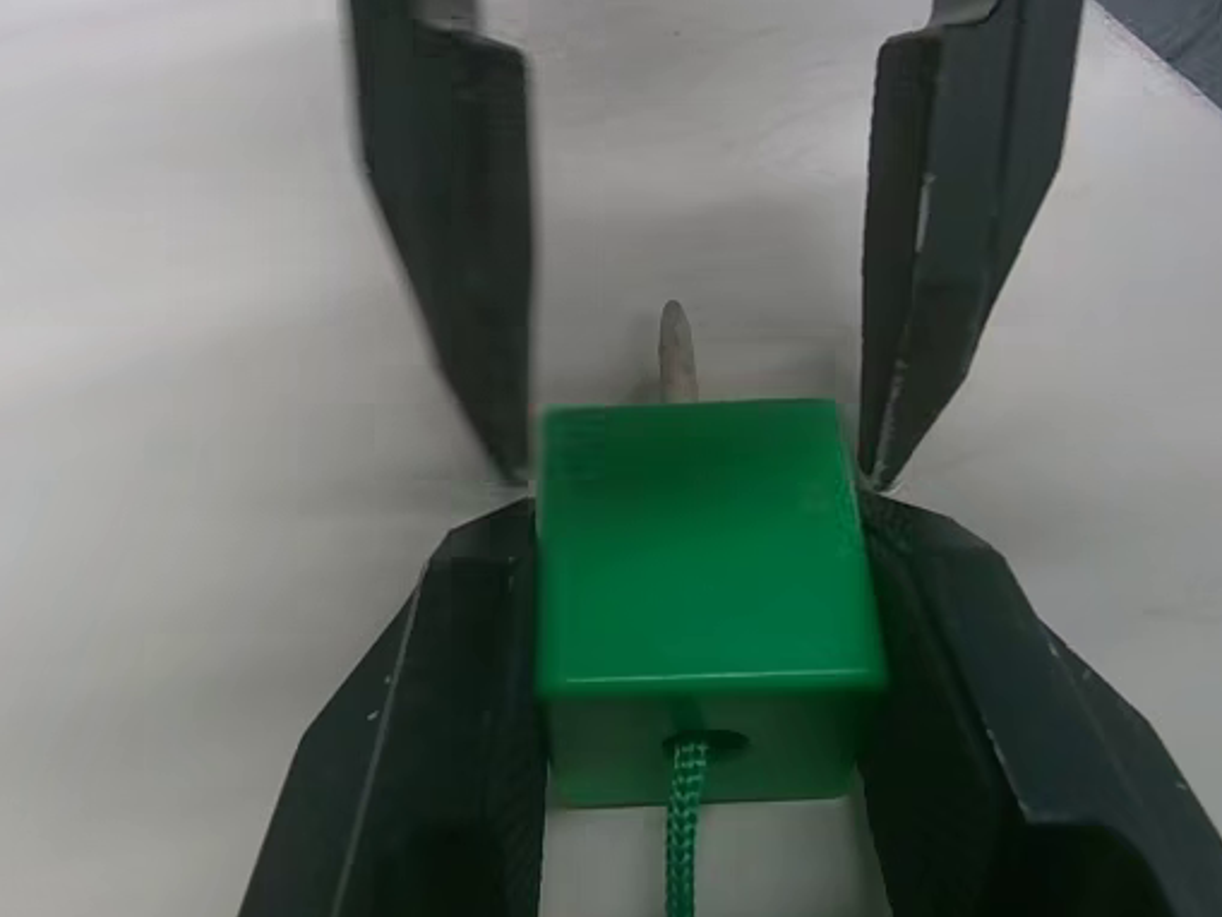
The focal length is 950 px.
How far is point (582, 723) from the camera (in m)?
0.074
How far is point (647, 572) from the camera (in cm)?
7.7
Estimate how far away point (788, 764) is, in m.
0.081
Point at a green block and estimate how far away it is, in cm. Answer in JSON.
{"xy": [704, 586], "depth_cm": 7.5}
